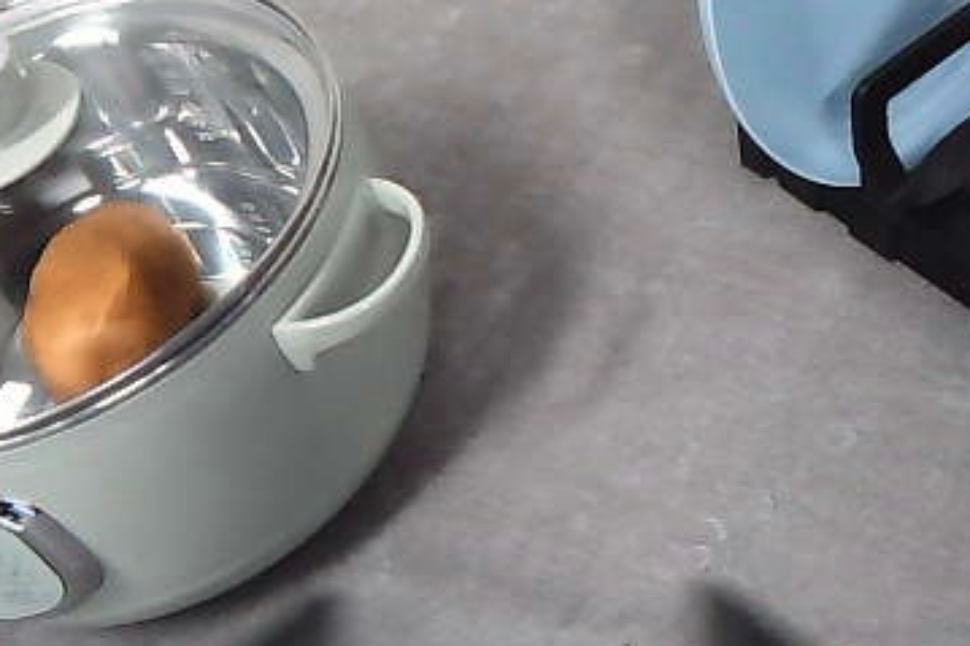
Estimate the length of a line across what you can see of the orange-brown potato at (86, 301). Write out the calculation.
Physical span ≈ 7.4 cm
Endpoints: (23, 339), (186, 243)
Span in the image = √((186 - 23)² + (339 - 243)²) = 189 px
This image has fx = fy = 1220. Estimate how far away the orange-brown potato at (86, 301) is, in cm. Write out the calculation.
Distance from the camera = focal length × physical span / span in the image = 1220 × 7.4 / 189 = 47.8 cm
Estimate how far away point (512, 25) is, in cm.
67.8
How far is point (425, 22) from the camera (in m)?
0.697
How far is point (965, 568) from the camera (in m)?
0.429
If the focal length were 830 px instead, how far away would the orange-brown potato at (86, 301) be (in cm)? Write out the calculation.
Distance from the camera = focal length × physical span / span in the image = 830 × 7.4 / 189 = 32.5 cm
